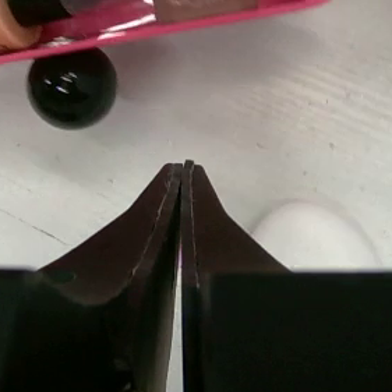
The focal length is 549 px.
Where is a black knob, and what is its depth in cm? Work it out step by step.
Location: (73, 85)
Endpoints: (30, 98), (116, 84)
Apparent size = sqrt((116 - 30)^2 + (98 - 84)^2) = 87 px
True size ≈ 2.9 cm
Distance = focal length * true size / apparent size = 549 * 2.9 / 87 = 18.3 cm
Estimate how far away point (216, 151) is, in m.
0.23
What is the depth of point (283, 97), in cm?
22.7
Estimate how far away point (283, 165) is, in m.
0.23
